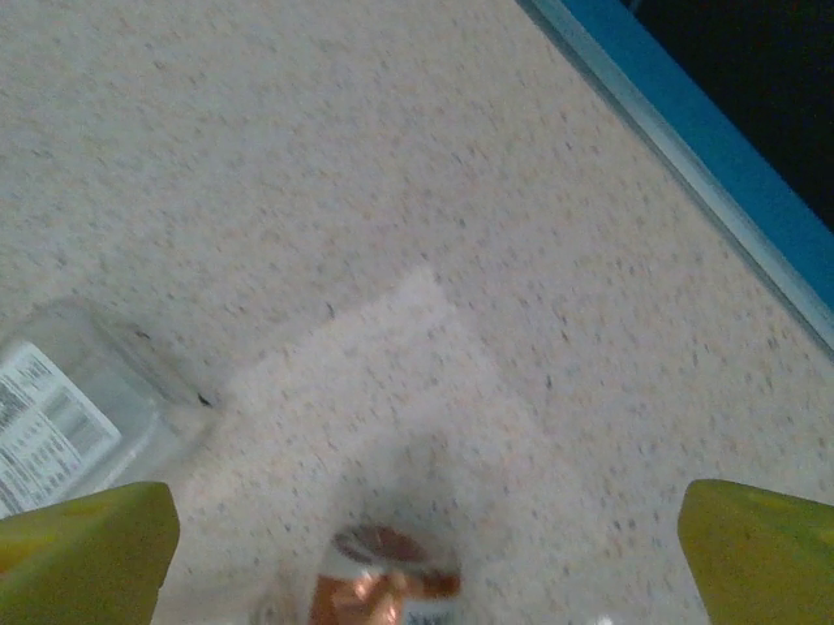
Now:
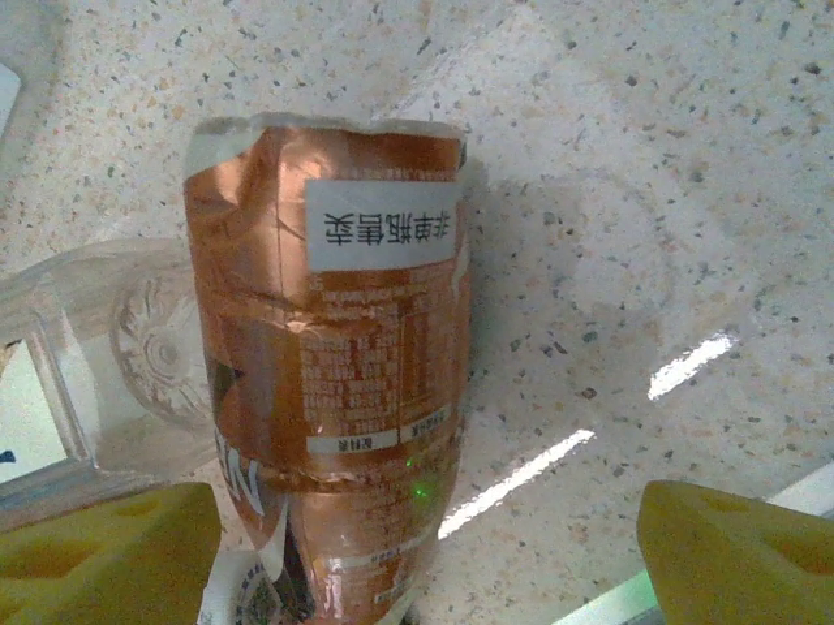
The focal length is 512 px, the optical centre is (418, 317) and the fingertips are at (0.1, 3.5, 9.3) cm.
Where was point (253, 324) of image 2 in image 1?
out of view
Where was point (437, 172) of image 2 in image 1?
[455, 593]
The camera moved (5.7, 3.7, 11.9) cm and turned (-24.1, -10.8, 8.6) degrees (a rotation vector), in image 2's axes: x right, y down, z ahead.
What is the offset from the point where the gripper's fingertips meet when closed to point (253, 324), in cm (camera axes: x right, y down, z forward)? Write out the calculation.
Match in image 1: out of view, so can't triangulate
Estimated depth: about 8.6 cm
Right of the camera = (x - centre x) * depth / focal length = (253 - 418) * 8.6 / 512 = -2.8 cm
Down from the camera = (y - centre y) * depth / focal length = (324 - 317) * 8.6 / 512 = 0.1 cm
Offset = (right, down, depth) - fingertips = (-2.8, 0.1, 8.6) - (0.1, 3.5, 9.3) = (-2.9, -3.4, -0.7) cm
Would the fingertips close on that exact spot? no
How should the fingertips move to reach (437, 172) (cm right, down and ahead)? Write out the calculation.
Match in image 1: (455, 593)
Lens distortion: small
With the camera's turn undone = (455, 593) rotated by (24.1, 10.8, -8.6) degrees = (568, 345)
Shift in y = 345 - 172 = 173 px
Pixels from centre = 345 - 317 = 28 px
Depth = (focal length * move down - pixels from centre * move ahead) / shift = (512 * 3.7 - 28 * 11.9) / 173 = (1894.4 - 333.2) / 173 = 1561.2 / 173 = 9.0 cm
Right of the camera = (x - centre x) * depth / focal length = (437 - 418) * 9.0 / 512 = 0.3 cm
Down from the camera = (y - centre y) * depth / focal length = (172 - 317) * 9.0 / 512 = -2.5 cm
Offset = (right, down, depth) - fingertips = (0.3, -2.5, 9.0) - (0.1, 3.5, 9.3) = (0.2, -6.0, -0.3) cm
Would the fingertips close on that exact spot? no
